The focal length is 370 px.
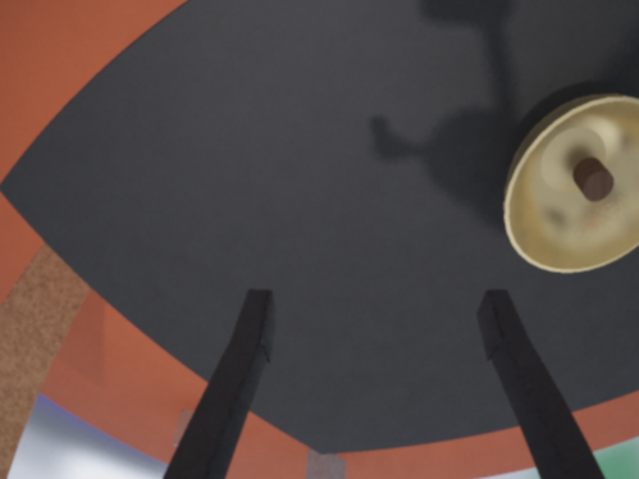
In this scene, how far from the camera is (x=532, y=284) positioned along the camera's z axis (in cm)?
36.7

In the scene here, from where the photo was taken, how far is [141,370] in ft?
6.651

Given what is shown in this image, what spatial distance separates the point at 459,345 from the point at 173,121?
0.422 meters

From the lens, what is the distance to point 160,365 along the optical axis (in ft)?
6.332

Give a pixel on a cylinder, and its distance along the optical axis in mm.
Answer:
[593,179], 243 mm

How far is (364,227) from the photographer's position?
339 millimetres

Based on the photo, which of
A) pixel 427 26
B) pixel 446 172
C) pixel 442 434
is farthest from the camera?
pixel 442 434

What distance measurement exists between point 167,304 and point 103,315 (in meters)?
1.524

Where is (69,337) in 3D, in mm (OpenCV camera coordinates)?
(-1546, 576, 1897)

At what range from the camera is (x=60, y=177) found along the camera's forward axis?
0.331 meters

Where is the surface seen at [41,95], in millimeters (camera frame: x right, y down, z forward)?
(-868, -450, 883)

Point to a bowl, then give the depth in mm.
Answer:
[555,195], 283 mm

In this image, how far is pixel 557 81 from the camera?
222 mm

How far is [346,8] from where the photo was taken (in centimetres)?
21.5

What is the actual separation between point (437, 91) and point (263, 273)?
0.825ft

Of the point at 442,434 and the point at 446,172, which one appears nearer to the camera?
the point at 446,172

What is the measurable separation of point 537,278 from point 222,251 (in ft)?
1.117

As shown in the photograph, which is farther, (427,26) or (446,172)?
(446,172)

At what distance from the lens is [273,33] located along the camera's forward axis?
9.13 inches
